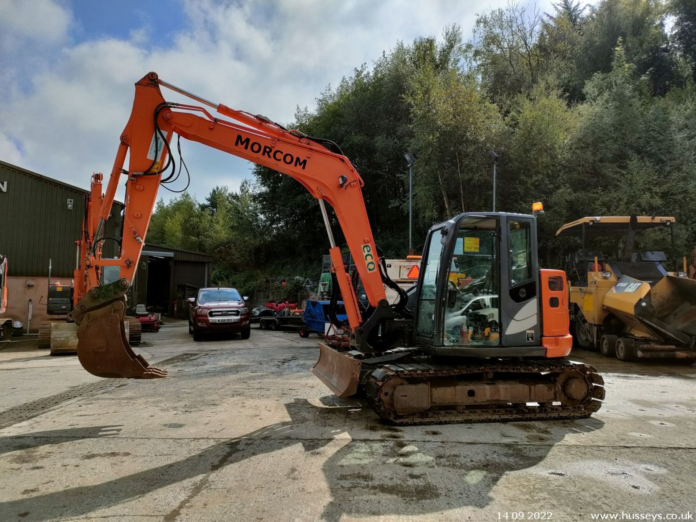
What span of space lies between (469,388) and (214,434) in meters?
2.83

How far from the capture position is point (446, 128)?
57.4 feet

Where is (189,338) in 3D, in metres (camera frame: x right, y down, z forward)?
(-5.37, 2.61, 15.78)

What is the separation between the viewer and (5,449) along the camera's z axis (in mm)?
4324

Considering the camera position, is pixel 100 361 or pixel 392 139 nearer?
pixel 100 361

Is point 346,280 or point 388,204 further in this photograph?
point 388,204

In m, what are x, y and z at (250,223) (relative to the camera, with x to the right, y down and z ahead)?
(-6.72, -2.56, 32.06)

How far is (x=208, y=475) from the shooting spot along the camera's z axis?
3744 mm

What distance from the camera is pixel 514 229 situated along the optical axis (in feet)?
17.9

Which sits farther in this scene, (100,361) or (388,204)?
(388,204)

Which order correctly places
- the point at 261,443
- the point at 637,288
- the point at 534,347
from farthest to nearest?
1. the point at 637,288
2. the point at 534,347
3. the point at 261,443

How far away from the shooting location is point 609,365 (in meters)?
9.48

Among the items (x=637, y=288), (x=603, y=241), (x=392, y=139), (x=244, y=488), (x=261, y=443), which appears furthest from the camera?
(x=392, y=139)

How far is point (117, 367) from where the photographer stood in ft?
15.5

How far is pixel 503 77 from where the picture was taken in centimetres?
2331

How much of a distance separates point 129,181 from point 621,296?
9453 millimetres

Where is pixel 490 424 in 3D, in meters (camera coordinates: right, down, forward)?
(1.60, 1.83, 5.23)

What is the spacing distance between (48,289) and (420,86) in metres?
15.2

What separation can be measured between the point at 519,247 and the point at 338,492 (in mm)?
3464

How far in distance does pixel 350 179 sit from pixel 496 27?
2268 centimetres

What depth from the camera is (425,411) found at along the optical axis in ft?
17.1

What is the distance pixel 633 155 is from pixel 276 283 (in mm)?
18745

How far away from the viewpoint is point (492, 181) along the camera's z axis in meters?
17.3
